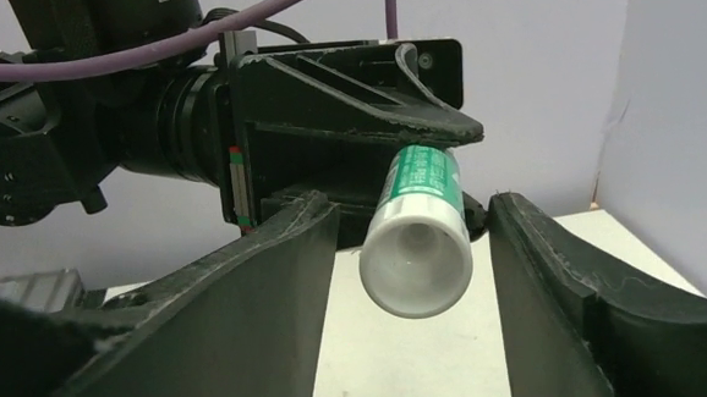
Input: How distant is the glue tube at x=416, y=255 from the gripper fingertips?
Output: 5.2 cm
